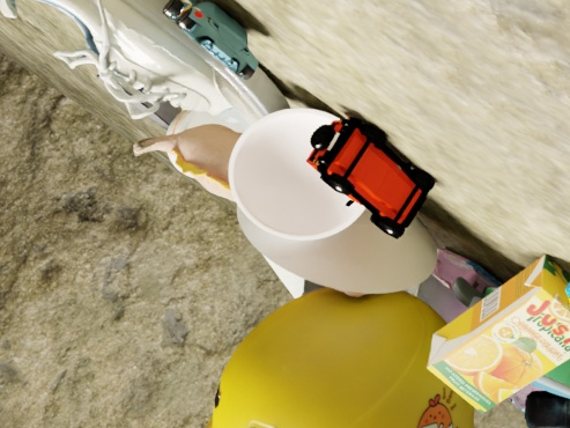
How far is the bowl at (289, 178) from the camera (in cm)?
81.7
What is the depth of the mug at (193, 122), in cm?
113.9
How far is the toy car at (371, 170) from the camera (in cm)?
76.3
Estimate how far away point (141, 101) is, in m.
1.240
